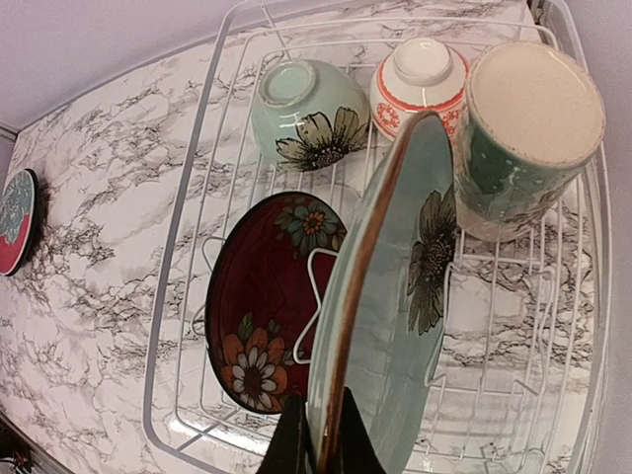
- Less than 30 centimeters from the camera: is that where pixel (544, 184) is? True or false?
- True.
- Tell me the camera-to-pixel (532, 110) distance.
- 12.6 centimeters.
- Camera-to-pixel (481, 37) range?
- 30.7 centimeters.
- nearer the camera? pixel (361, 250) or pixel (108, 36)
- Pixel (361, 250).
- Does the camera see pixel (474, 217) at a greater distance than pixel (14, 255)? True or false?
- False.
